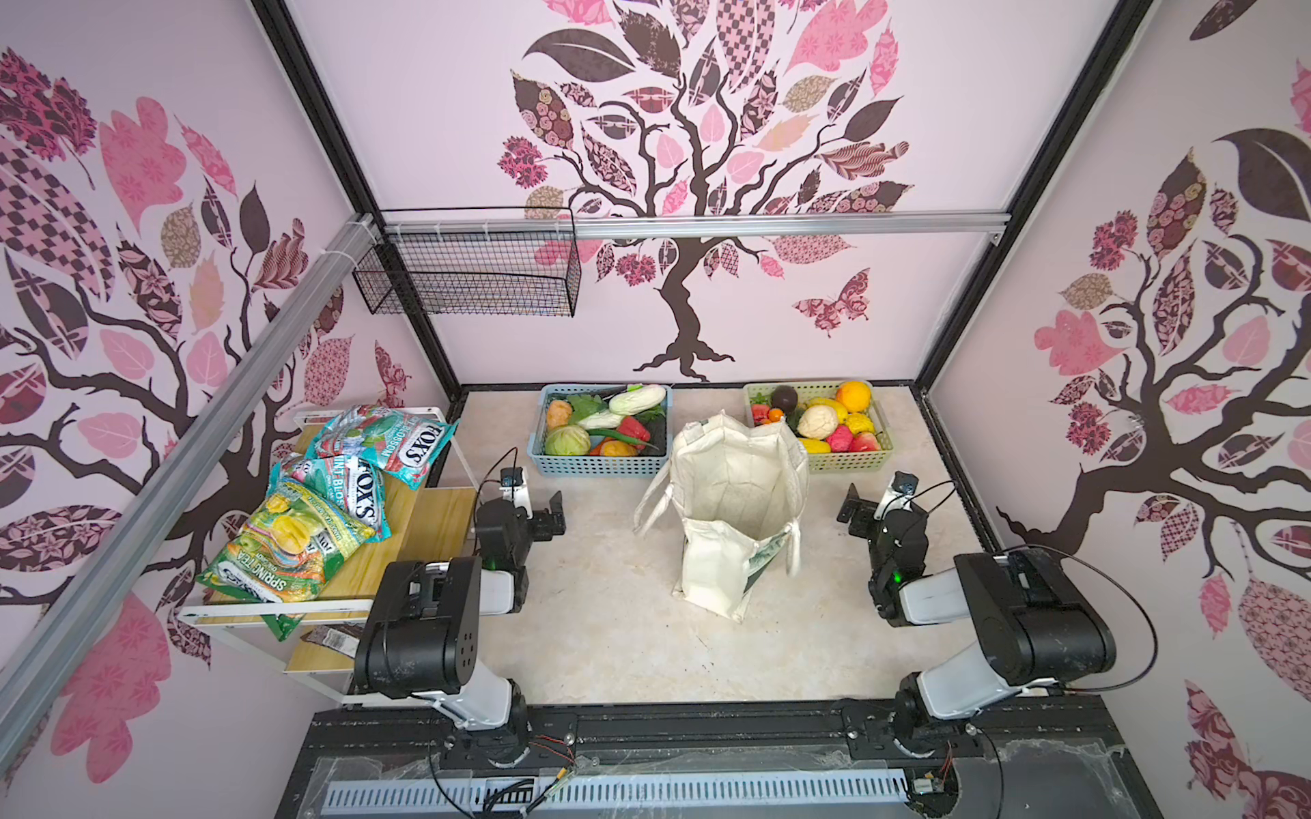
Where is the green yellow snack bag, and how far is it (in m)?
(298, 534), 0.550 m
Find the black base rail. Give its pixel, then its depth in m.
(995, 759), 0.711 m
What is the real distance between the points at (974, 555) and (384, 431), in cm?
71.7
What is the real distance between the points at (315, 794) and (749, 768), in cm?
63.0
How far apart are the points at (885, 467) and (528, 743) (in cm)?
84.3
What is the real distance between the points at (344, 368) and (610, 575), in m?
0.60
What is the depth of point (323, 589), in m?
0.56
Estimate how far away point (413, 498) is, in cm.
64.3
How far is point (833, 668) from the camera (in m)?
0.82
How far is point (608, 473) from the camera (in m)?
1.04
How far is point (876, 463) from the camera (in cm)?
103.9
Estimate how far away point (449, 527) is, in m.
0.81
